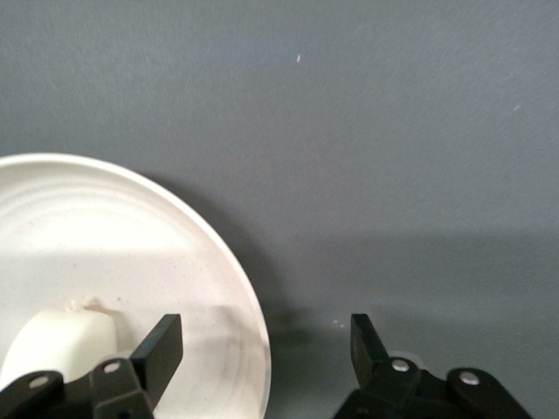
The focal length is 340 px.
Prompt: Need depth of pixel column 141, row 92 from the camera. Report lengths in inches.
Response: 6.7

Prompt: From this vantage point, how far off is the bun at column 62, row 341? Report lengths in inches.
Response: 6.2

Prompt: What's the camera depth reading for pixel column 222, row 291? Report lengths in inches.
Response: 6.9

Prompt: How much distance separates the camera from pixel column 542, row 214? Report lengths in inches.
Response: 6.8

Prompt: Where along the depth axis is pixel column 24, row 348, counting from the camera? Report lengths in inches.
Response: 6.1

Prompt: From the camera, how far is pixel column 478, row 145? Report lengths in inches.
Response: 6.6

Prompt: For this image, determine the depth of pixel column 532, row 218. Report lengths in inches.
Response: 6.8

